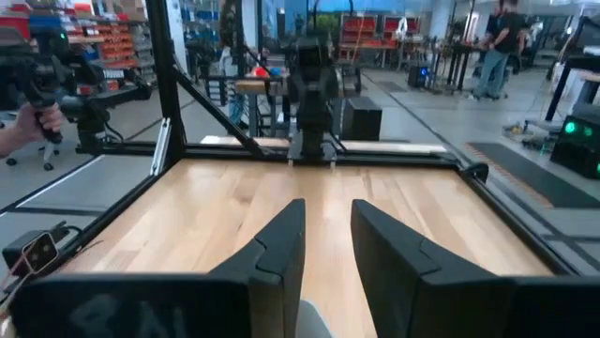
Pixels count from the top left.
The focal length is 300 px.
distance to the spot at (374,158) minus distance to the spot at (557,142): -90.0 inches
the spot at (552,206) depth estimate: 89.7 inches
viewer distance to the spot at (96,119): 31.9 inches
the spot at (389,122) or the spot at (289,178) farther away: The spot at (389,122)
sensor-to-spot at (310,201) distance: 24.4 inches
